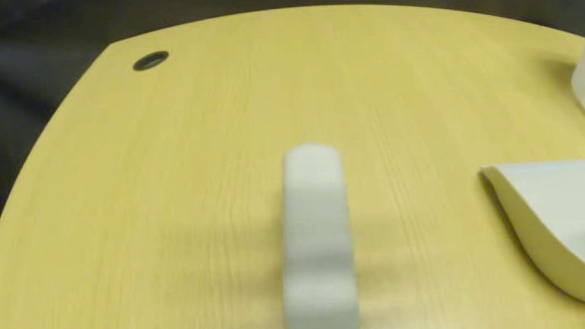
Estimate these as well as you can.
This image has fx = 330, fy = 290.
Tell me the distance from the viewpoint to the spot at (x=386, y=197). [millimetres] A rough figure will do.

236 mm.

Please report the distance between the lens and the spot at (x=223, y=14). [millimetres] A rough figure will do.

485 mm.

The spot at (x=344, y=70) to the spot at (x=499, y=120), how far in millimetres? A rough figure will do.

183 mm.

